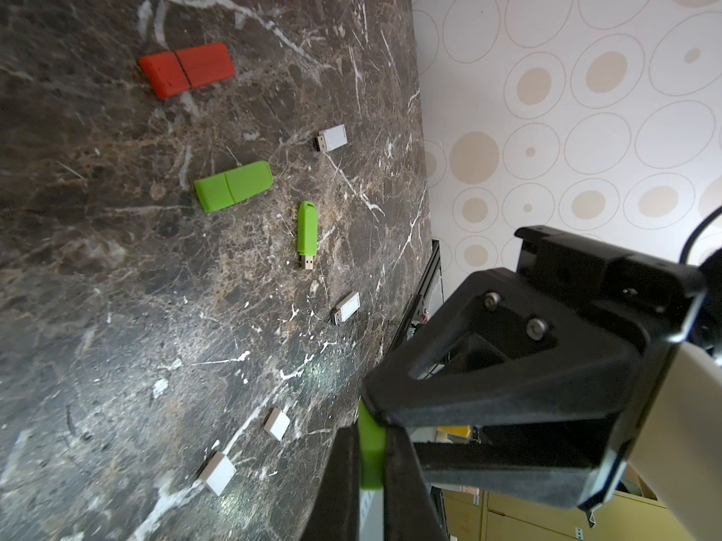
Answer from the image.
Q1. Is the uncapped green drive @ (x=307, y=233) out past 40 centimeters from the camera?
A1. no

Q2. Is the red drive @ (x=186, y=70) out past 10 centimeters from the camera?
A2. yes

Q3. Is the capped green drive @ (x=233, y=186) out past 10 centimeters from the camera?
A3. yes

